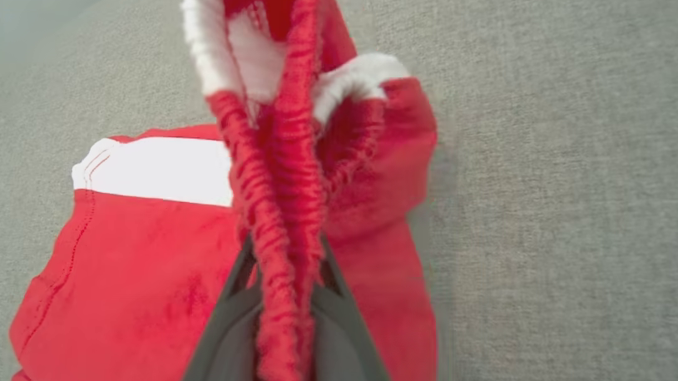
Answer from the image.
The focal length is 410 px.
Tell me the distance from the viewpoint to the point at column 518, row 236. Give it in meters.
0.156
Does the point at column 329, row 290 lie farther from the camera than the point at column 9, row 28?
no
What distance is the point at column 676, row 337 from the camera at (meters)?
0.134
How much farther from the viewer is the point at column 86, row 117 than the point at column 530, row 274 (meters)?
0.130
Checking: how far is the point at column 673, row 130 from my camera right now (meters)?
0.153
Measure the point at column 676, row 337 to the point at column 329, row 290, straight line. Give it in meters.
0.118
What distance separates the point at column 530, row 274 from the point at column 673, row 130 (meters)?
0.067
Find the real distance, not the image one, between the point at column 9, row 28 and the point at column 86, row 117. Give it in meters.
0.695
